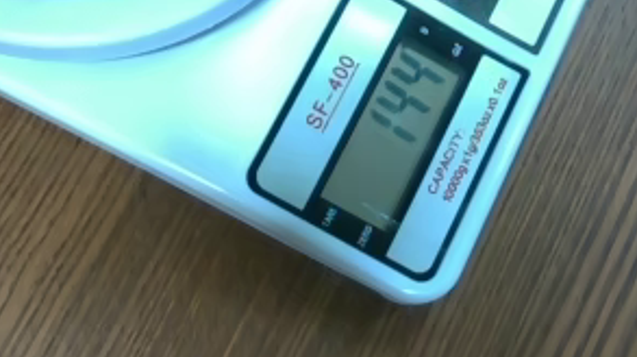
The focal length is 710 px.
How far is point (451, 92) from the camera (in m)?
0.192
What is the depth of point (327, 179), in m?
0.183
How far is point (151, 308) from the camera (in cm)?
19.7
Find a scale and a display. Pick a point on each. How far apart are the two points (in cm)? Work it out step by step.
Scale: pixel (307, 68), depth ~ 18.7 cm
Display: pixel (381, 159), depth ~ 18.6 cm
Offset in the image plane ~ 3.1 cm
Depth offset = 18.7 - 18.6 = 0.1 cm
Distance = sqrt(offset in the image plane**2 + depth offset**2) = sqrt(3.1**2 + 0.1**2) = 3.1 cm
